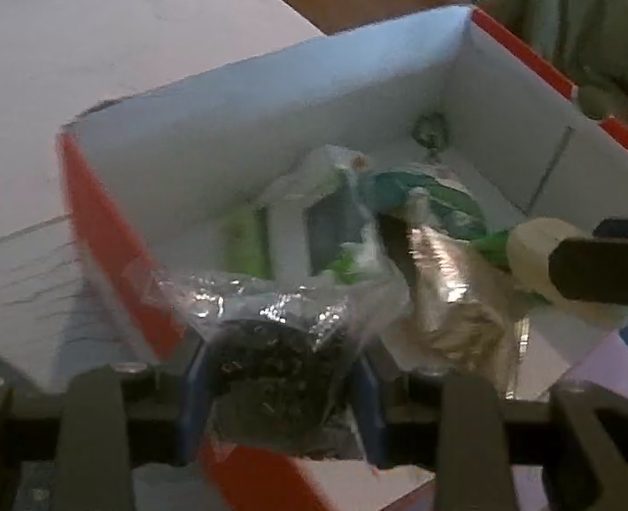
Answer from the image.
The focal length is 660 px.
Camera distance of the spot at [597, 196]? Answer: 35.5 cm or so.
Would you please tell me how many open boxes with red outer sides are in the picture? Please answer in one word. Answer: One
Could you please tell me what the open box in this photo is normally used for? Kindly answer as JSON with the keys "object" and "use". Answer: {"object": "open box", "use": "holding and storing items"}
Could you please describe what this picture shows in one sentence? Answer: A robotic gripper holds a clear plastic bag with dark contents over an open red and white box that has several small packaged items inside, including a shiny gold-brown packet.
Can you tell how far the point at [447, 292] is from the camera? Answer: Roughly 31.9 cm.
